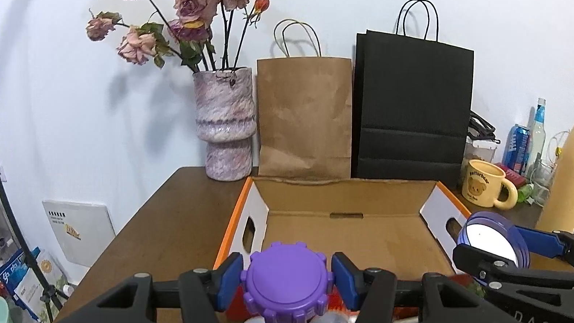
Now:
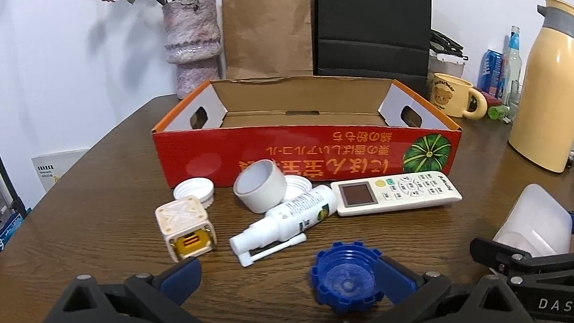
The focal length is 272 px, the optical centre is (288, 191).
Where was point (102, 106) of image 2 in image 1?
[121, 166]
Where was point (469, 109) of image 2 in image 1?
[499, 198]
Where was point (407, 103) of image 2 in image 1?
[452, 215]
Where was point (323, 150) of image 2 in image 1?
hidden
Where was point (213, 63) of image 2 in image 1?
[247, 143]
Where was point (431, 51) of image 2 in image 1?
[467, 138]
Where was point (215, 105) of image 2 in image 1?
[259, 206]
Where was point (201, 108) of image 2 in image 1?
[249, 218]
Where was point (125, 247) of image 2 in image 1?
out of view
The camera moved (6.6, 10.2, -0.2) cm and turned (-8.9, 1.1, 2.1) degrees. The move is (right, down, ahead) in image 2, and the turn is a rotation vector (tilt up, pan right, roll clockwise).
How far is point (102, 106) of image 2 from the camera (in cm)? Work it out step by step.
Match in image 1: (121, 166)
Lens distortion: too large to triangulate
Depth: about 68.3 cm
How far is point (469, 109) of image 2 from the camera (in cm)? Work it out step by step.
Match in image 1: (499, 198)
Lens distortion: too large to triangulate
Depth: about 48.0 cm
